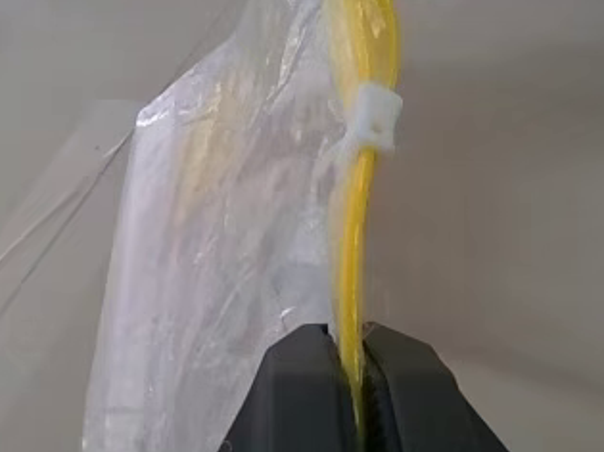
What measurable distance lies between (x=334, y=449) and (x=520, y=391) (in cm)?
11.0

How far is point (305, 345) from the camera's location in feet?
0.276

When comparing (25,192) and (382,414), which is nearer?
(382,414)

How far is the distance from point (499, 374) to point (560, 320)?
1.9 centimetres

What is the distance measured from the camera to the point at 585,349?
0.555 ft

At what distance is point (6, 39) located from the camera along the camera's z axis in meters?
0.393

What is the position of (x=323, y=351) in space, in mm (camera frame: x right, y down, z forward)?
(2, 14, 83)

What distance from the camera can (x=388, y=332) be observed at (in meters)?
0.088

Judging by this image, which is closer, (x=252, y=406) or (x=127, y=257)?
(x=252, y=406)

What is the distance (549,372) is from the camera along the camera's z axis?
0.550 feet

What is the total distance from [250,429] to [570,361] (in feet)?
0.382

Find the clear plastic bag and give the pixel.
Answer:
[211,303]

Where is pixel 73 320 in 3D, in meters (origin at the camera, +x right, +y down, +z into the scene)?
(-0.072, 0.030, 0.237)

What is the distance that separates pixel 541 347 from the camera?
0.566 feet

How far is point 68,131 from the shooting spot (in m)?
0.312

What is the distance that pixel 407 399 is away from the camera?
7.3 cm
